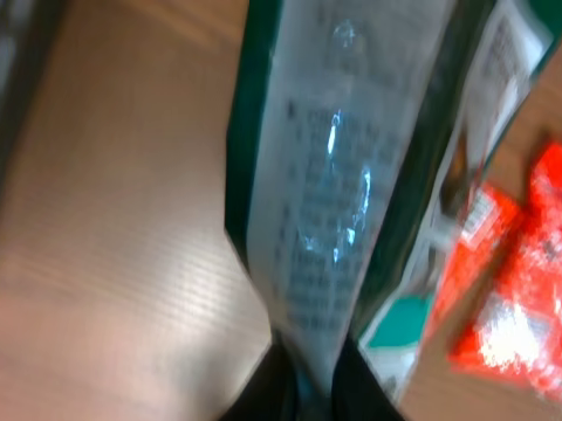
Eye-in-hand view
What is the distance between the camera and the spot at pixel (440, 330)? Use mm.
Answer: 275 mm
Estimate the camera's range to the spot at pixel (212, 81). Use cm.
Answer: 24.0 cm
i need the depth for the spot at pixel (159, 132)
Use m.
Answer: 0.246 m
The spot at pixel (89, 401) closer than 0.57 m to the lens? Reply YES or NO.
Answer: YES
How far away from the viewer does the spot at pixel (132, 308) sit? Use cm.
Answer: 26.9 cm
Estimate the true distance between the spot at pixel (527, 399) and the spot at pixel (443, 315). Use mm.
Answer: 110 mm
